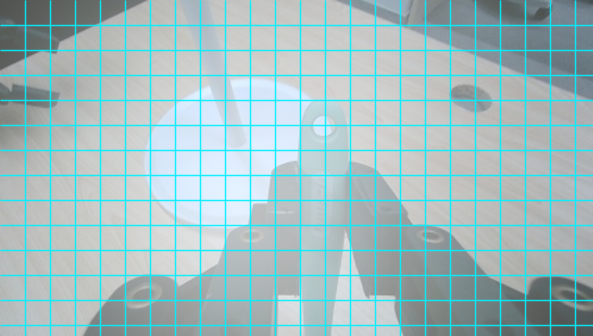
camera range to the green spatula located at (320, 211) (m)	0.106
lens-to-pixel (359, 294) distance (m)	0.251
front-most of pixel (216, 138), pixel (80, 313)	pixel (80, 313)
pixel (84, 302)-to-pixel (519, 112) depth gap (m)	0.100
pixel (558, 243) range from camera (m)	0.269
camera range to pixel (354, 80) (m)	0.399
